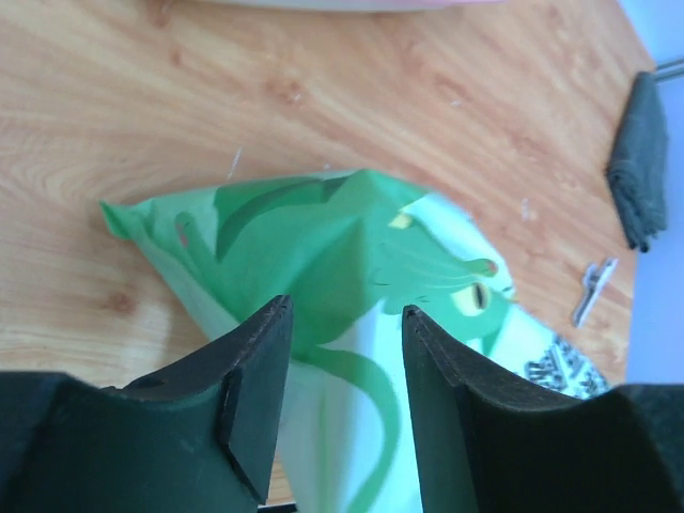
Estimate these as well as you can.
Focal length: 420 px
Operator: Looking at this photo, what's the depth of the surface at 451,207?
[A] 16.2 centimeters
[B] 37.2 centimeters
[C] 24.6 centimeters
[D] 10.7 centimeters
Robot: [C] 24.6 centimeters
Operator: Looking at this photo, what's the depth of the surface at 625,204?
[A] 64.1 centimeters
[B] 95.1 centimeters
Robot: [A] 64.1 centimeters
Operator: Looking at this photo, what's the depth of the surface at 346,477?
[A] 16.6 centimeters
[B] 34.0 centimeters
[C] 70.0 centimeters
Robot: [A] 16.6 centimeters
